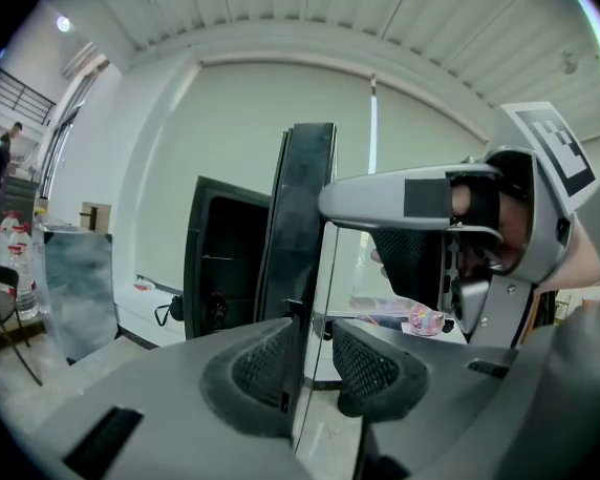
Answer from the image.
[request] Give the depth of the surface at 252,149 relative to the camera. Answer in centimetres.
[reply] 100.6 cm
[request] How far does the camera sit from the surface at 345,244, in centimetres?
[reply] 103.4 cm
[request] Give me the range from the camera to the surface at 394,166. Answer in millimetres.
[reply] 1030 mm
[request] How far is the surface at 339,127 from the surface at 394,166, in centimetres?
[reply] 51.8 cm
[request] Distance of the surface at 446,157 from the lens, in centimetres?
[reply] 104.2 cm
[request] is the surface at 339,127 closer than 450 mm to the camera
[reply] no
